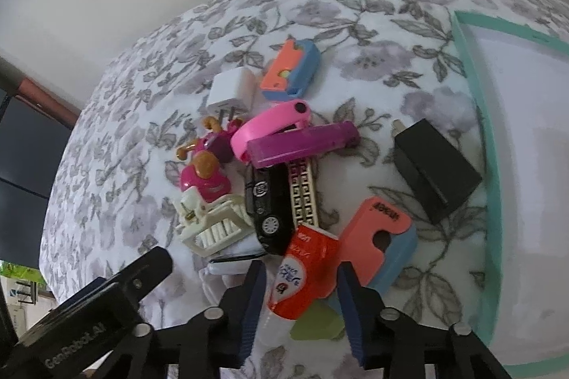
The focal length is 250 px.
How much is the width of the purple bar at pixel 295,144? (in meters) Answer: 0.019 meters
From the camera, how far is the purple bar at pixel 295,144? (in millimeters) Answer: 155 millimeters
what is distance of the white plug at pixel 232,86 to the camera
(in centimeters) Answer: 20.7 centimeters
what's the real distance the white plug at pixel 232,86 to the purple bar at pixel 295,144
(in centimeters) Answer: 10.5 centimeters
